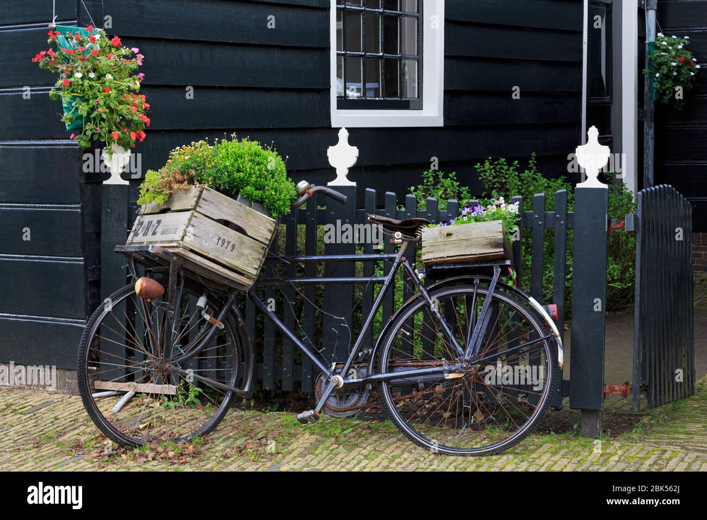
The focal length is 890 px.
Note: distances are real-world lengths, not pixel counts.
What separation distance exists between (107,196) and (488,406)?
2.45 meters

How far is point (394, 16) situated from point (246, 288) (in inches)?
149

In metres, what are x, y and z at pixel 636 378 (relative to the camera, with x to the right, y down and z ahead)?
(1.48, 0.62, 4.65)

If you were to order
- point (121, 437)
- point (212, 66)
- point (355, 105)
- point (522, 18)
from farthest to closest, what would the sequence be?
point (522, 18), point (355, 105), point (212, 66), point (121, 437)

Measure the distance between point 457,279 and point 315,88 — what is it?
2721 mm

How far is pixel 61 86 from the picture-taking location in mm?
4953

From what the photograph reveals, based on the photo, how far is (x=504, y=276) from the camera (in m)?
4.51

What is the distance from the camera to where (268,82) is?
621 cm

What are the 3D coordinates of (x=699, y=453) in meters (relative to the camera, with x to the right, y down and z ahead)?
(1.66, 0.92, 4.24)

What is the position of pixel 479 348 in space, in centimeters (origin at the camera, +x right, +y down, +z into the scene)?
(64, 45, 446)

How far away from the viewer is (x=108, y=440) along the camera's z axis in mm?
4500

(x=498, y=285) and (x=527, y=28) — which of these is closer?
(x=498, y=285)

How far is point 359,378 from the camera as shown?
4395 mm

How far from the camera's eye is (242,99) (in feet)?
19.9

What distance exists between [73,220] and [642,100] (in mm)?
7490

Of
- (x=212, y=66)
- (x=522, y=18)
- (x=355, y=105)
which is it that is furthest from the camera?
(x=522, y=18)

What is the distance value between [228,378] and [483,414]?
4.53 ft

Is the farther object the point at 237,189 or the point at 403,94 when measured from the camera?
the point at 403,94

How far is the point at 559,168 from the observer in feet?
29.8

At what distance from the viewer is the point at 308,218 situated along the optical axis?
486cm

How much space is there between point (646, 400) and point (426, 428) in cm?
130

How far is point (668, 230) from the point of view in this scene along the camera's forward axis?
493cm
